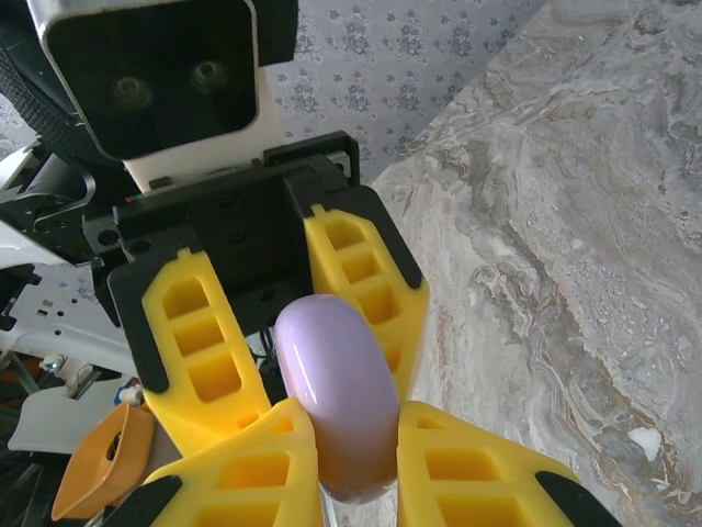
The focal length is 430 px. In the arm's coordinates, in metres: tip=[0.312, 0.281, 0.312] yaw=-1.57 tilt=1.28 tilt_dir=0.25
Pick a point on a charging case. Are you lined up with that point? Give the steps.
Charging case: pixel (335, 401)
Spot straight below the gripper: (357, 425)
Offset right in the picture ~ 0.007 m (measured in the arm's xy plane; from this camera angle, the point appears left of the landing spot)
Offset up in the picture ~ -0.002 m
Picture right, in the arm's axes = (cos(yaw), sin(yaw)) = (cos(-1.57), sin(-1.57)) = (0.001, -1.000)
Picture up, in the arm's axes = (-sin(yaw), cos(yaw)) = (1.000, 0.001)
Move = offset right * picture right + offset up * picture up = 0.007 * (0.001, -1.000) + (-0.002) * (1.000, 0.001) = (-0.002, -0.007) m
Goal = tip + move = (0.312, 0.281) + (-0.002, -0.007) = (0.310, 0.274) m
Length of the move = sqrt((-0.002)**2 + (-0.007)**2) = 0.007 m
Lined up (within 0.02 m)? 0.007 < 0.02, so yes
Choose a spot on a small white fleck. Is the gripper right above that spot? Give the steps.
Small white fleck: pixel (645, 441)
Spot straight below the gripper: (357, 425)
Offset right in the picture ~ 0.018 m
Offset up in the picture ~ 0.070 m (measured in the arm's xy plane; from this camera angle, the point appears below the landing spot)
Picture right, in the arm's axes = (cos(yaw), sin(yaw)) = (cos(-1.57), sin(-1.57)) = (0.001, -1.000)
Picture up, in the arm's axes = (-sin(yaw), cos(yaw)) = (1.000, 0.001)
Move = offset right * picture right + offset up * picture up = 0.018 * (0.001, -1.000) + 0.070 * (1.000, 0.001) = (0.070, -0.018) m
Goal = tip + move = (0.312, 0.281) + (0.070, -0.018) = (0.382, 0.263) m
Length of the move = sqrt(0.070**2 + (-0.018)**2) = 0.072 m
Lined up (within 0.02 m)? 0.072 >= 0.02, so no
